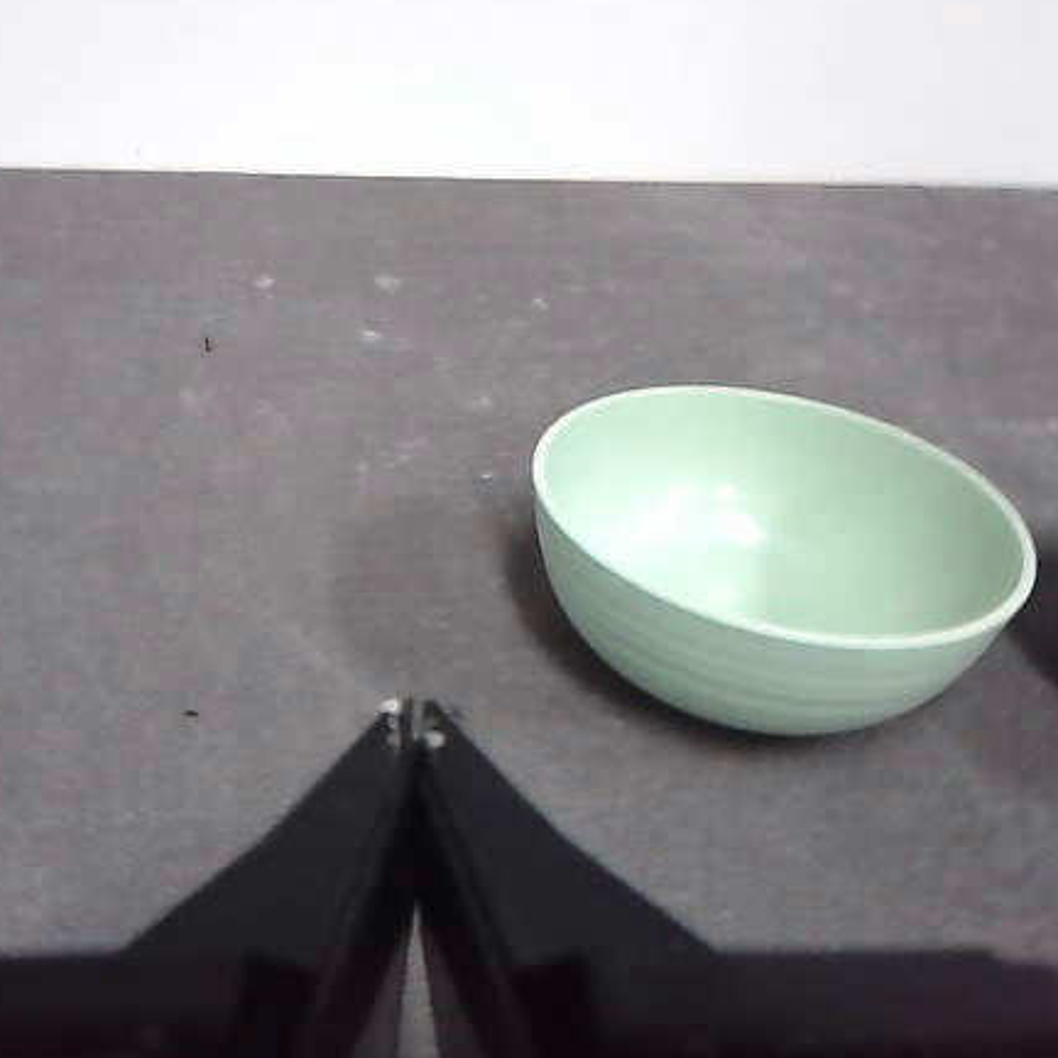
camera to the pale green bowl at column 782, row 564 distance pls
36.4 centimetres.
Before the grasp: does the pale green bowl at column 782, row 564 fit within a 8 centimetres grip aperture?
No.
